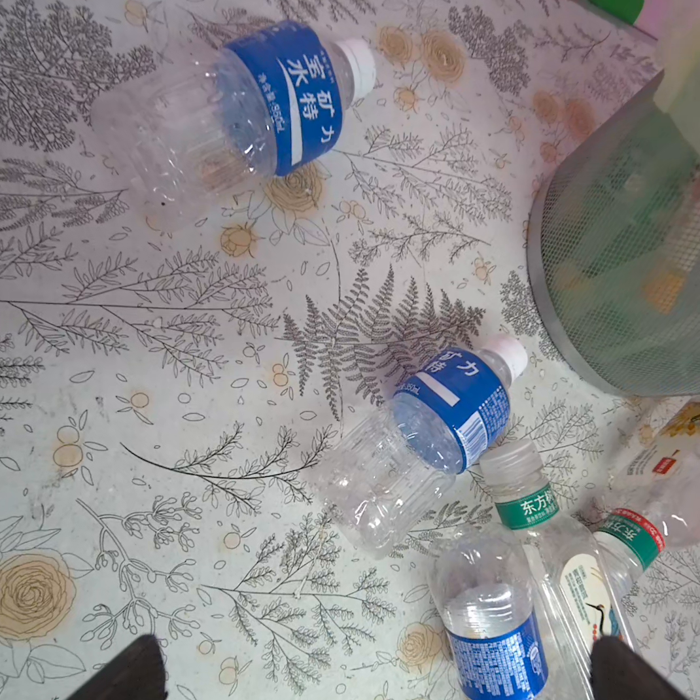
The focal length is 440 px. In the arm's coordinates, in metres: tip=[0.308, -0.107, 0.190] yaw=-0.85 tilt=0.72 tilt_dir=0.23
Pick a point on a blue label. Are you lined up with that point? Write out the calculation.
Blue label: pixel (501, 663)
Spot straight below the gripper: (257, 548)
Gap right in the picture ≈ 0.134 m
Gap up in the picture ≈ -0.062 m
Picture right, in the arm's axes = (cos(yaw), sin(yaw)) = (cos(-0.85), sin(-0.85)) = (0.660, -0.751)
Picture up, in the arm's axes = (-sin(yaw), cos(yaw)) = (0.751, 0.660)
Move = gap right * picture right + gap up * picture up = 0.134 * (0.660, -0.751) + (-0.062) * (0.751, 0.660) = (0.042, -0.142) m
Goal = tip + move = (0.308, -0.107) + (0.042, -0.142) = (0.350, -0.249) m
Length of the move = sqrt(0.042^2 + (-0.142)^2) = 0.148 m
Lined up (within 0.02 m)? 0.148 >= 0.02, so no
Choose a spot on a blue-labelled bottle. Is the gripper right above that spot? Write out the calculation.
Blue-labelled bottle: pixel (213, 125)
Spot straight below the gripper: (257, 548)
Gap right in the picture ≈ -0.038 m
Gap up in the picture ≈ 0.198 m
Picture right, in the arm's axes = (cos(yaw), sin(yaw)) = (cos(-0.85), sin(-0.85)) = (0.660, -0.751)
Picture up, in the arm's axes = (-sin(yaw), cos(yaw)) = (0.751, 0.660)
Move = gap right * picture right + gap up * picture up = -0.038 * (0.660, -0.751) + 0.198 * (0.751, 0.660) = (0.124, 0.159) m
Goal = tip + move = (0.308, -0.107) + (0.124, 0.159) = (0.432, 0.052) m
Length of the move = sqrt(0.124^2 + 0.159^2) = 0.202 m
Lined up (within 0.02 m)? 0.202 >= 0.02, so no
